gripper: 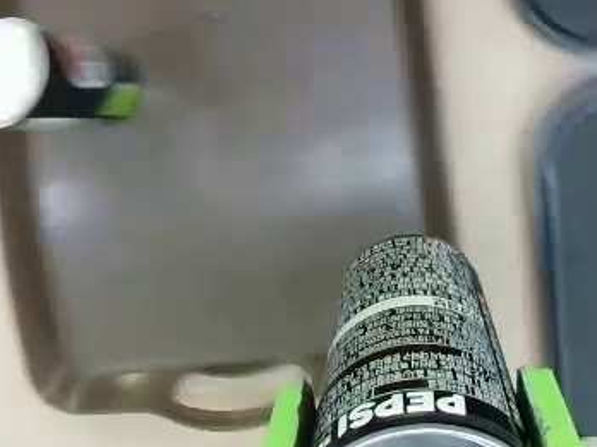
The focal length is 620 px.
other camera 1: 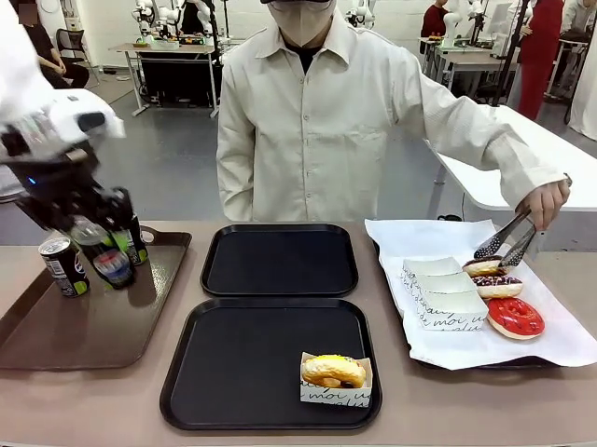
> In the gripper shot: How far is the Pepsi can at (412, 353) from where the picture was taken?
4.8 inches
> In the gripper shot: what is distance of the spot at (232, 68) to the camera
14.4 inches
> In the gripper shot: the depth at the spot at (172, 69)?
14.6 inches
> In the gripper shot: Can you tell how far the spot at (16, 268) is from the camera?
15.2 inches
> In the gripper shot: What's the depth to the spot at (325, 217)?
14.6 inches
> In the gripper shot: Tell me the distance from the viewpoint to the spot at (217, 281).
15.2 inches
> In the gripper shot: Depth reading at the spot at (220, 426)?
14.4 inches
